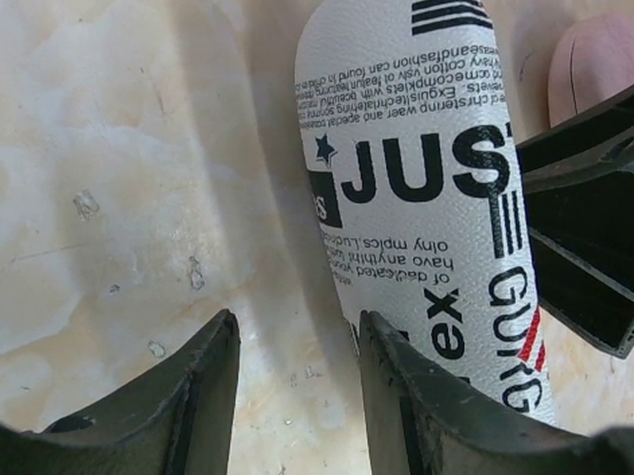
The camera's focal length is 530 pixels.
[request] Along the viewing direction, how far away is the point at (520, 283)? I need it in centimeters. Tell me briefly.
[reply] Along the camera's viewing axis, the point at (520, 283) is 12.2 cm out.
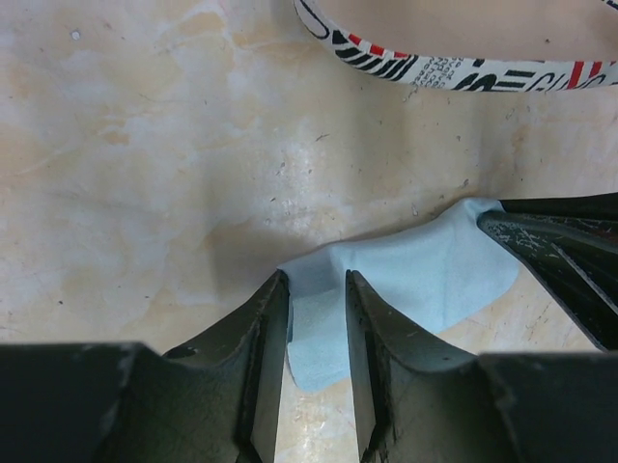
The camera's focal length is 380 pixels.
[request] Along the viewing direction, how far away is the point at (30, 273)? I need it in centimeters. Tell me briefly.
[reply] Along the camera's viewing axis, the point at (30, 273) is 11.5 cm out.
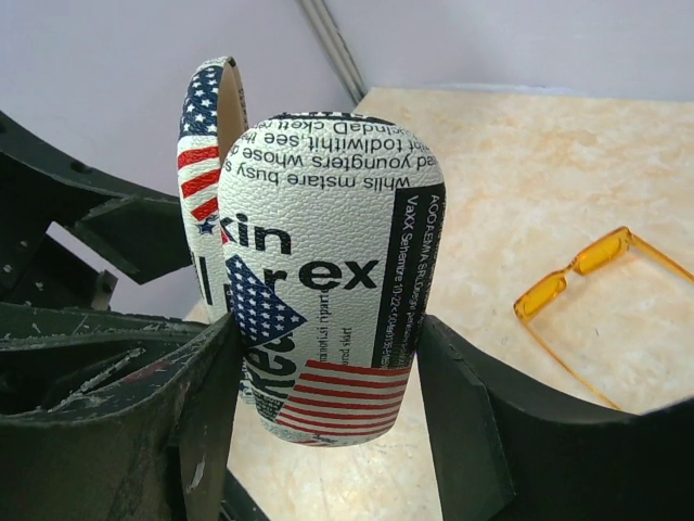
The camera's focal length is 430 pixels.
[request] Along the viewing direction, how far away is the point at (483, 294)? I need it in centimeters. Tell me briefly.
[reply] Along the camera's viewing axis, the point at (483, 294) is 51.4 cm out.
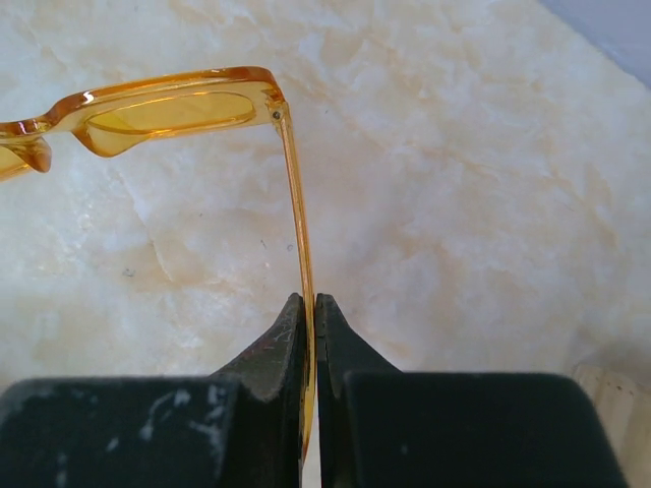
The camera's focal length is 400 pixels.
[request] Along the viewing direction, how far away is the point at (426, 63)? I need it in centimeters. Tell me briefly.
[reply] Along the camera's viewing axis, the point at (426, 63) is 21.9 cm out.
